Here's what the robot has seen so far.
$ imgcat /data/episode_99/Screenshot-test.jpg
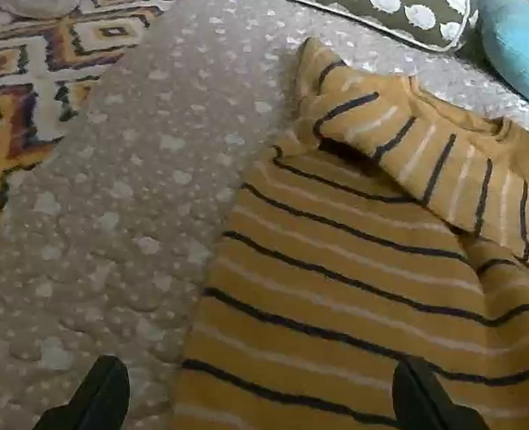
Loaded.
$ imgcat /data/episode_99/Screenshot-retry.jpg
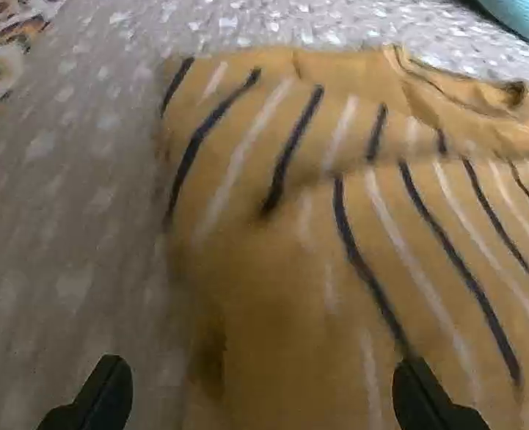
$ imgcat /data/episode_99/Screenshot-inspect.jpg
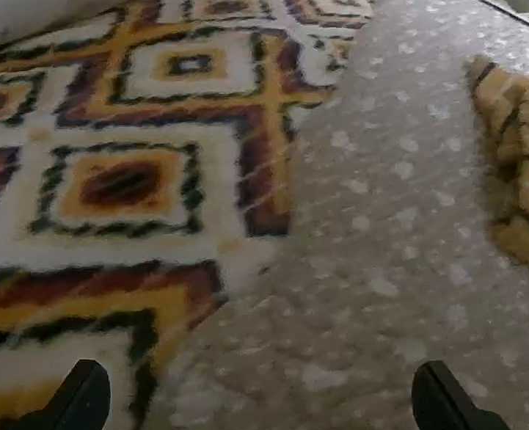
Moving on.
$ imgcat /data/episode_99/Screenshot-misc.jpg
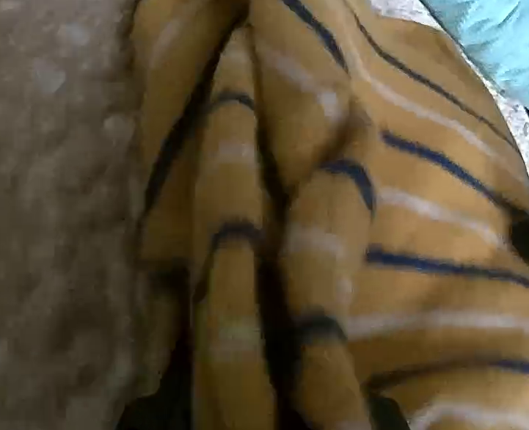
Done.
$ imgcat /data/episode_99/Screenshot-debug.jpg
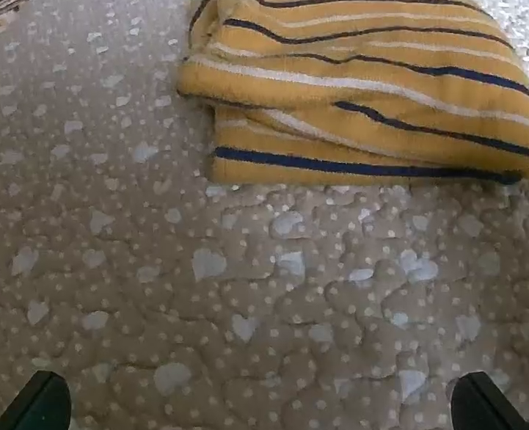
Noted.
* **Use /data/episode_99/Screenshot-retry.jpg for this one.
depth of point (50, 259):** 18.9 cm.
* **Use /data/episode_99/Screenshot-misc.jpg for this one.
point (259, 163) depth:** 10.7 cm.
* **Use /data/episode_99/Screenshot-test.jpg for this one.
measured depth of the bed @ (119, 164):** 27.9 cm.
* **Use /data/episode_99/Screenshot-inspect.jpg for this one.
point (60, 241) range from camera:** 17.7 cm.
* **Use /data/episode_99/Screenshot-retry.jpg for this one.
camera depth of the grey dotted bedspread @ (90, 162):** 23.2 cm.
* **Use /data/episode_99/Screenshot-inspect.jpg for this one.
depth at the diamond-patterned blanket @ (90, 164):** 21.8 cm.
